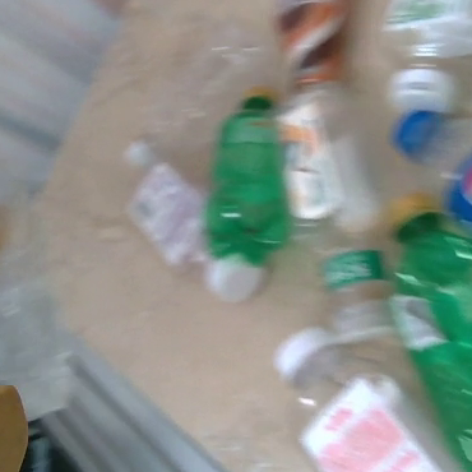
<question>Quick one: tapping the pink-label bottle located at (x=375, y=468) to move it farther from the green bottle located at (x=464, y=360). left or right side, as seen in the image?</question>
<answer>right</answer>
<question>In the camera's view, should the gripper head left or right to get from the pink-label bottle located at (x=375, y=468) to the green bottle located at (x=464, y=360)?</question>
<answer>right</answer>
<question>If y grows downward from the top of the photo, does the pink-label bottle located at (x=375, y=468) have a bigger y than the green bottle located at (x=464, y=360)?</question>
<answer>yes</answer>
